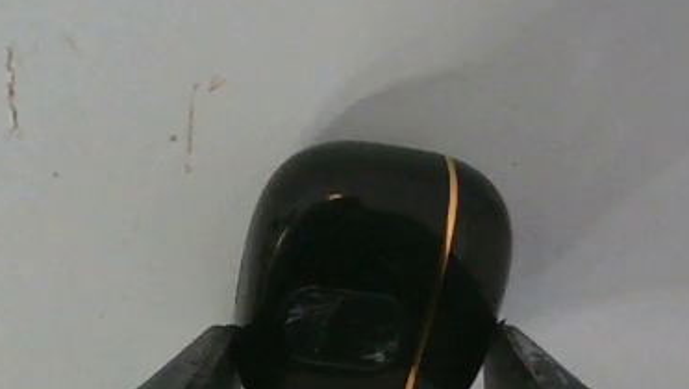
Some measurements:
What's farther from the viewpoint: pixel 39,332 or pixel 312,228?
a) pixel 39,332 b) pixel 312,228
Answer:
a) pixel 39,332
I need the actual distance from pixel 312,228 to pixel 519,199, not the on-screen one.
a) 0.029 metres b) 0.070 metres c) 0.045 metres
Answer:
c) 0.045 metres
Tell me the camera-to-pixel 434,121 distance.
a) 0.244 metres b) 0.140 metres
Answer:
b) 0.140 metres
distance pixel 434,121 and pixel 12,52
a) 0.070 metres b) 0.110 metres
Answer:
a) 0.070 metres
